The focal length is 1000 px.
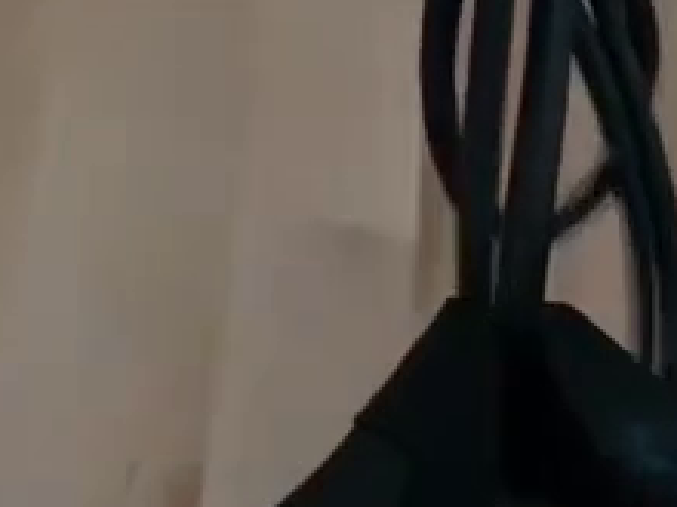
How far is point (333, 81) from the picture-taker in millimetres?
267

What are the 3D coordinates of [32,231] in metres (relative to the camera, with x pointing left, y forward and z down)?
(0.067, 0.226, -0.005)

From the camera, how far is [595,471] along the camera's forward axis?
7.4 cm

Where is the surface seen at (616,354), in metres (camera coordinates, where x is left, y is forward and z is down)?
(-0.025, 0.090, 0.009)

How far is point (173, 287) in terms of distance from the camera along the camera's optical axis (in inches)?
9.04

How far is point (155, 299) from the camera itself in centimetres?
22.7

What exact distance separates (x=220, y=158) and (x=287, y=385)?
0.059 m

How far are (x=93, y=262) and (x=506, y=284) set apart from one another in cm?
14.2

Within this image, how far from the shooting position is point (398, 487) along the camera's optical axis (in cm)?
6.7

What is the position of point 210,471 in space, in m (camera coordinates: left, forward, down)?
(0.026, 0.214, 0.045)

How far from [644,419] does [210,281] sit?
165mm

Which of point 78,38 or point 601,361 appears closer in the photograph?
point 601,361

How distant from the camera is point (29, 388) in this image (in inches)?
8.31

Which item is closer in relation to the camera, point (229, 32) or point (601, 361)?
point (601, 361)

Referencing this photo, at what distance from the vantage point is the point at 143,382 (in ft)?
0.716

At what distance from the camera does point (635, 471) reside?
6.9cm

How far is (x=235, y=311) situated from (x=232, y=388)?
0.72 inches

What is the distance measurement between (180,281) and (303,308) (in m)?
0.029

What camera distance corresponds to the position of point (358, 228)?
9.84 inches

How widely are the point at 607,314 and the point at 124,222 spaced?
0.417ft

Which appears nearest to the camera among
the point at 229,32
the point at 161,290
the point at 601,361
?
the point at 601,361

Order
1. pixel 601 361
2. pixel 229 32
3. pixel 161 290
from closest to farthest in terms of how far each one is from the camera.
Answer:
pixel 601 361 < pixel 161 290 < pixel 229 32

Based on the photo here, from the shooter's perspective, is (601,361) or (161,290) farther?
(161,290)
